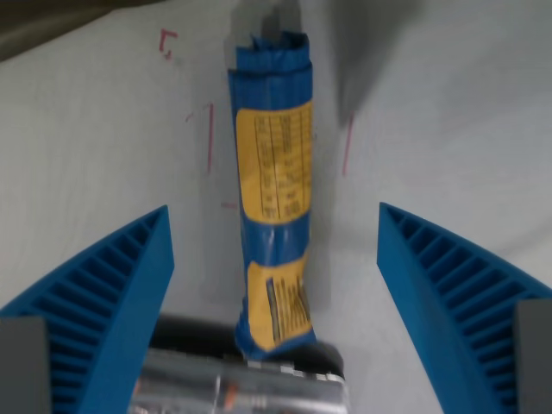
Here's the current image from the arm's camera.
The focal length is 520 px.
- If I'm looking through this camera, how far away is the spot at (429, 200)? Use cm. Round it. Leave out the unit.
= 26
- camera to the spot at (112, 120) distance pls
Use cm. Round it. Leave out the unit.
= 24
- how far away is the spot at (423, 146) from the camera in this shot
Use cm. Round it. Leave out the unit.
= 25
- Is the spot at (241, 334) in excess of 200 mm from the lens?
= Yes.
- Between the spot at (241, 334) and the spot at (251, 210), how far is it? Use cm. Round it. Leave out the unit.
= 7
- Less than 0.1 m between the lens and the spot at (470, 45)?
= No.
